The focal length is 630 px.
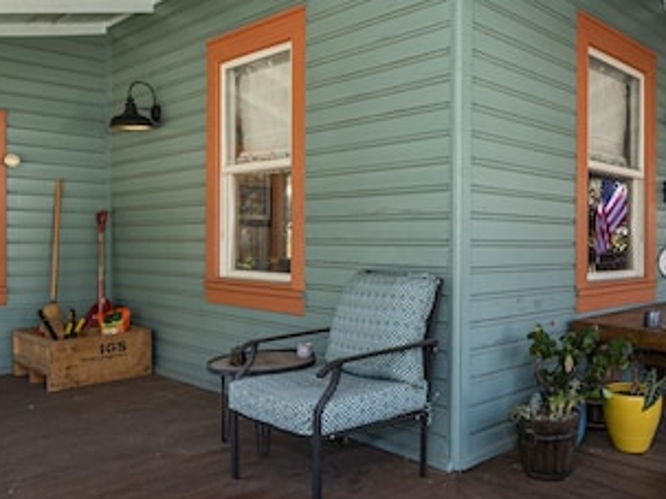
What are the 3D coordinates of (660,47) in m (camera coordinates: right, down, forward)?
(2.63, -1.64, 4.62)

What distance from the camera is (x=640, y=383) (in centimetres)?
344

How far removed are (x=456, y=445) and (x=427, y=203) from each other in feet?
4.14

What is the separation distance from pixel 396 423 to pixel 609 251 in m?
2.30

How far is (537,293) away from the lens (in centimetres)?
353

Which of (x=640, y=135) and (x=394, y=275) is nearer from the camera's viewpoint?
(x=394, y=275)

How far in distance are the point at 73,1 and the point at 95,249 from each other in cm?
218

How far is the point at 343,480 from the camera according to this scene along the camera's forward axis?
10.4 ft

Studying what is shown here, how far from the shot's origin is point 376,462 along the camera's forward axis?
3.38 meters

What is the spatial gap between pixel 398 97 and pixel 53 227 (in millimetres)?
3898

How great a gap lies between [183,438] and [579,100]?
10.4 ft

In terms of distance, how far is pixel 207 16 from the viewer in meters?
5.15

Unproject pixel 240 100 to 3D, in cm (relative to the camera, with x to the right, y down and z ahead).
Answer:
(-62, -110, 493)

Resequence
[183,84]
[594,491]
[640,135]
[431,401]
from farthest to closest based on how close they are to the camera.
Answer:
[183,84] > [640,135] > [431,401] > [594,491]

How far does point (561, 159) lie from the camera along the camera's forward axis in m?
3.66

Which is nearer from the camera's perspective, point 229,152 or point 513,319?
point 513,319

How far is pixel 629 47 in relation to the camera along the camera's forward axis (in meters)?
4.26

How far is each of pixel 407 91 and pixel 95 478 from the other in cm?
251

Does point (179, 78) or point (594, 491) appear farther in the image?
point (179, 78)

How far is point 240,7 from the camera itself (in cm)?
479

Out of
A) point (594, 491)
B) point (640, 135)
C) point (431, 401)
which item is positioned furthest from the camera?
point (640, 135)

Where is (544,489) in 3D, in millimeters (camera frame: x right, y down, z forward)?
(1009, 1149, 2847)

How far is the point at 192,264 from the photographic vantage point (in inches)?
210
